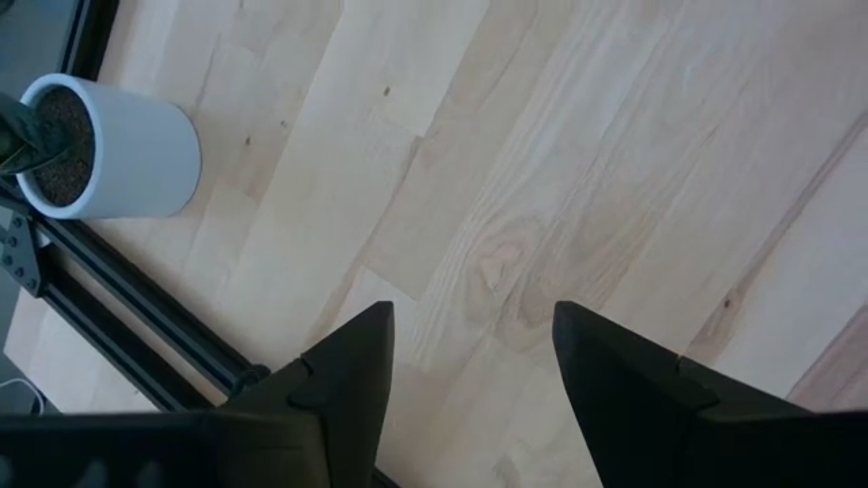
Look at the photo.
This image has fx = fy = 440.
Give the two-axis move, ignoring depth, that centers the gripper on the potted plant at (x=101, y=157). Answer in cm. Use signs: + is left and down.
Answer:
22.4, -1.5
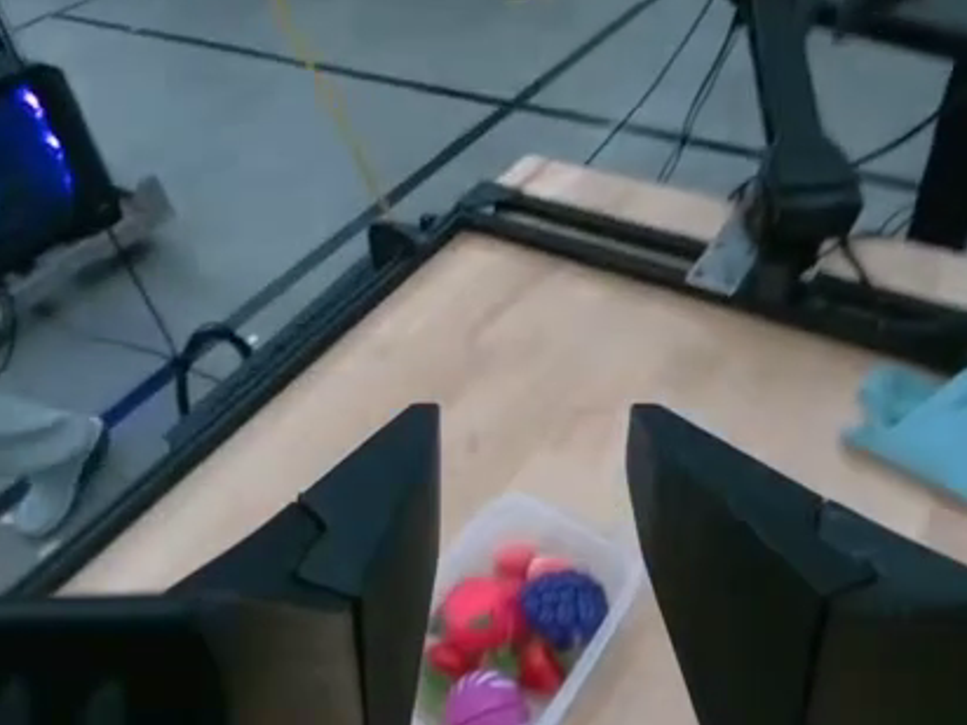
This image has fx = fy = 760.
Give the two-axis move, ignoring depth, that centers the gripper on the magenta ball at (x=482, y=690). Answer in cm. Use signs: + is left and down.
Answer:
0.4, 31.1
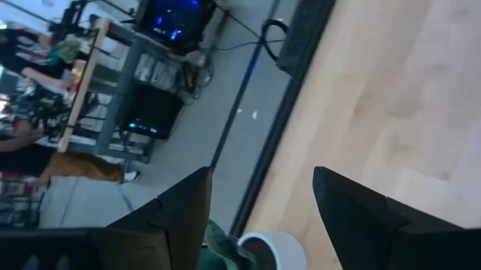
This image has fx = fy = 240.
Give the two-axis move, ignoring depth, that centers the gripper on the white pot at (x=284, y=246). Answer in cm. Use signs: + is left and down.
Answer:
-5.2, 22.4
